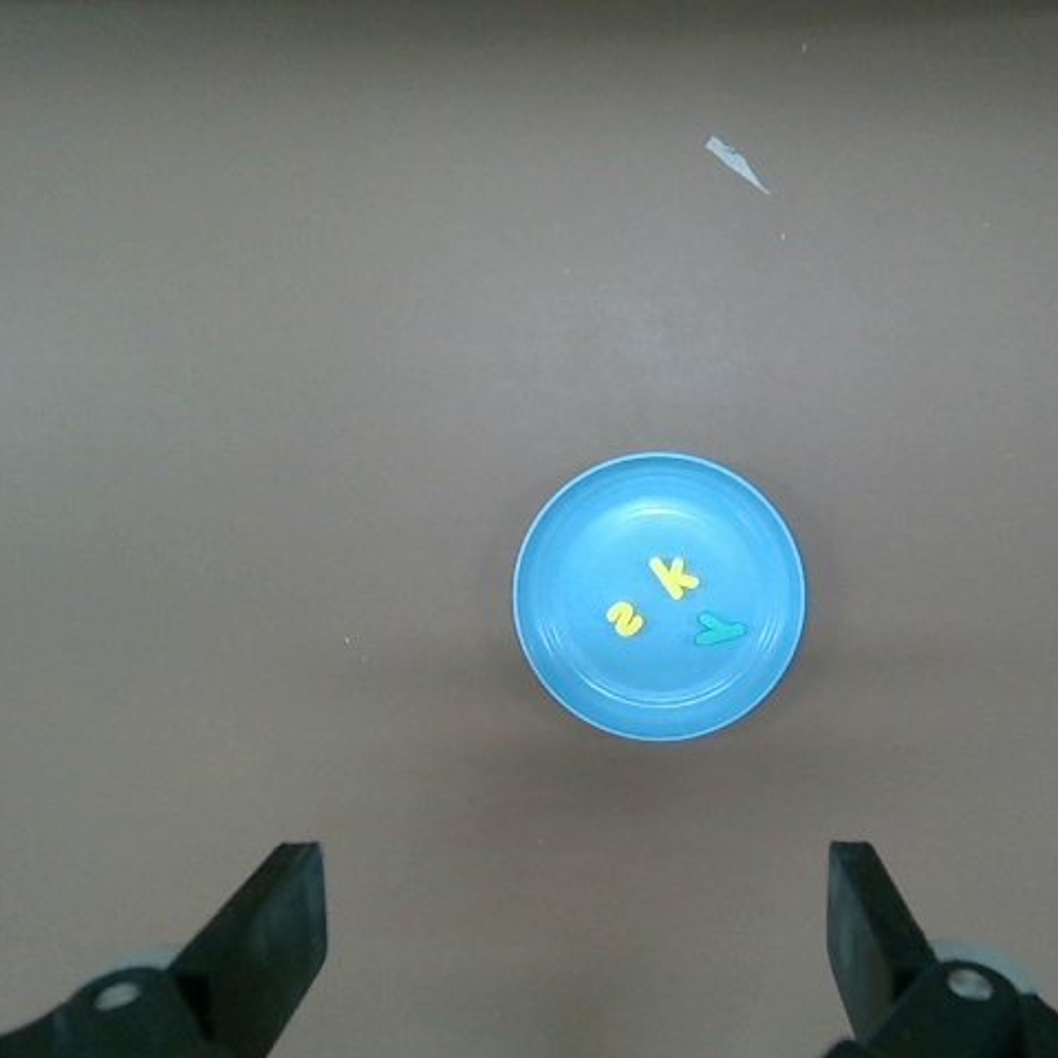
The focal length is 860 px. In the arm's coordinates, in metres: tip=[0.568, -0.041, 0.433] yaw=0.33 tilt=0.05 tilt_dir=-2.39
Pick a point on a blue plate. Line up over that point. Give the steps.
Blue plate: at (657, 578)
Spot straight below the gripper: (646, 560)
Gap right in the image ≈ 0.008 m
Gap up in the image ≈ -0.012 m
Image right, in the arm's axes = (cos(yaw), sin(yaw)) = (cos(0.33), sin(0.33)) = (0.946, 0.324)
Image up, in the arm's axes = (-sin(yaw), cos(yaw)) = (-0.324, 0.946)
Move = gap right × image right + gap up × image up = 0.008 × (0.946, 0.324) + (-0.012) × (-0.324, 0.946) = (0.011, -0.009) m
New position = tip + move = (0.568, -0.041) + (0.011, -0.009) = (0.579, -0.050) m
Distance to move = √(0.011² + (-0.009)²) = 0.014 m
Lined up before moving (within 0.02 m)? 0.014 < 0.02, so yes
